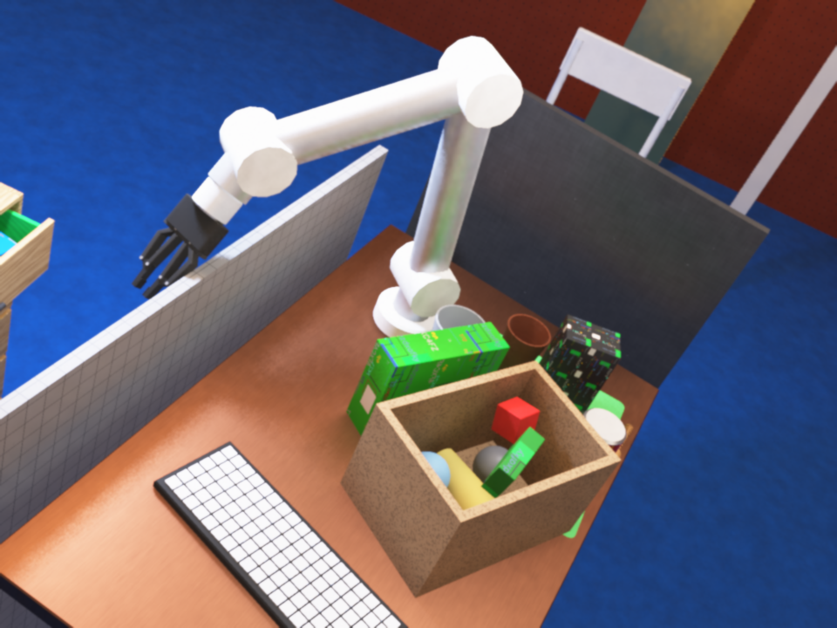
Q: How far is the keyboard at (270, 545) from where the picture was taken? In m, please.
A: 1.27 m.
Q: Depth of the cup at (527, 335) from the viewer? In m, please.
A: 1.69 m.
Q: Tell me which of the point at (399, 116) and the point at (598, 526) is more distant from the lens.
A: The point at (598, 526).
